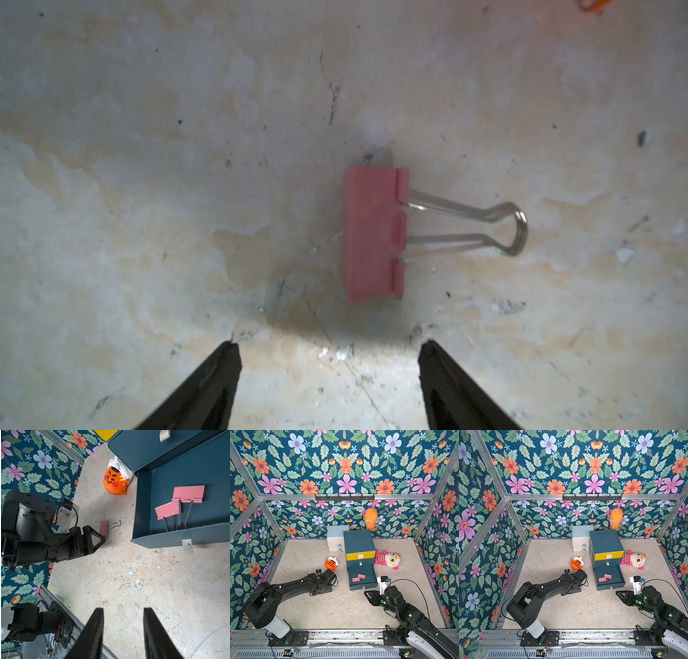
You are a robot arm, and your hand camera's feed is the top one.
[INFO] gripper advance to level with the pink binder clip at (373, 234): 2.2 cm.
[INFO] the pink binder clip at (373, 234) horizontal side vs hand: Right.
